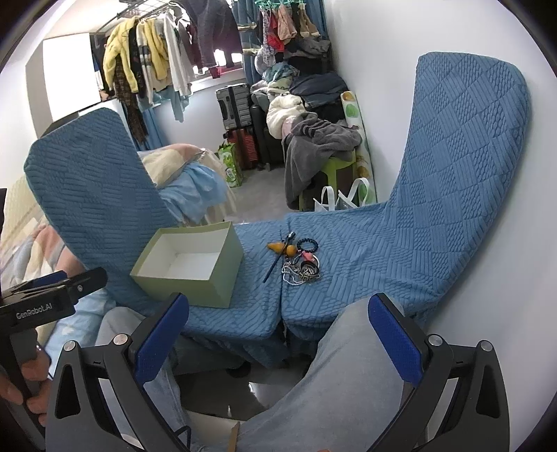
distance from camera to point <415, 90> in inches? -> Point <415, 90> sits about 14.8 in away.
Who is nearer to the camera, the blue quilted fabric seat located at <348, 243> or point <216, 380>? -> The nearer one is the blue quilted fabric seat located at <348, 243>.
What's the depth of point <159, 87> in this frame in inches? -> 47.7 in, roughly.
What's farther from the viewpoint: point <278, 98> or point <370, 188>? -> Point <278, 98> is further away.
